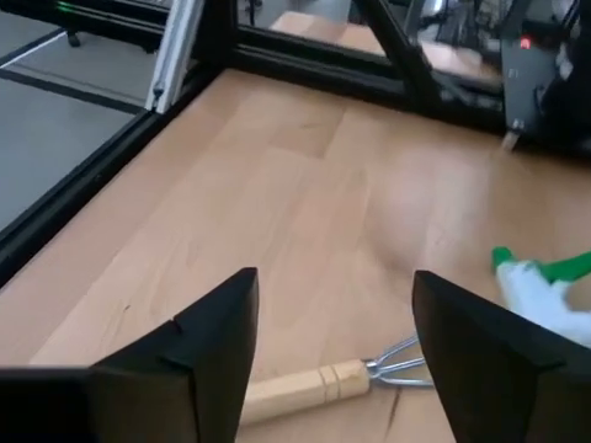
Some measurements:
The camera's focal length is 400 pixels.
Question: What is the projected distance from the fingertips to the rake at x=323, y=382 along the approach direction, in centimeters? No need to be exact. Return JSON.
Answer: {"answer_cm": 6}

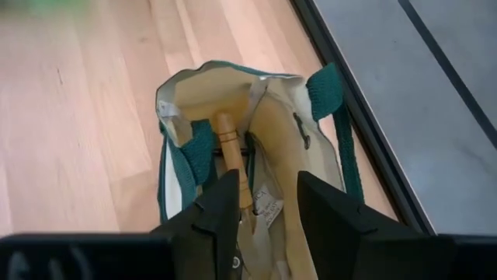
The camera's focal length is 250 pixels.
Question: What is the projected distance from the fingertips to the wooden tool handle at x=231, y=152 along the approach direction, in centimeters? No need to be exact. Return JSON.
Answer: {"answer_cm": 13}

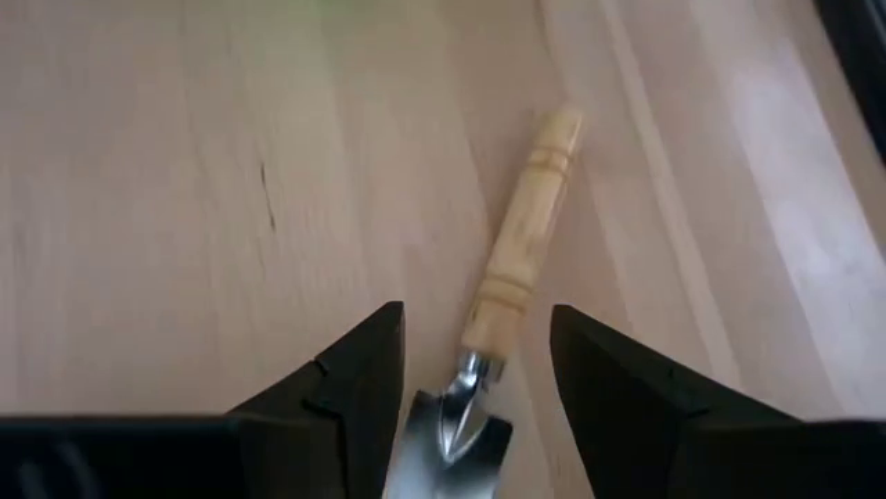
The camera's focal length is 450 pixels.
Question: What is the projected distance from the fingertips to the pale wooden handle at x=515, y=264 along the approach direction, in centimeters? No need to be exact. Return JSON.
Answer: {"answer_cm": 5}

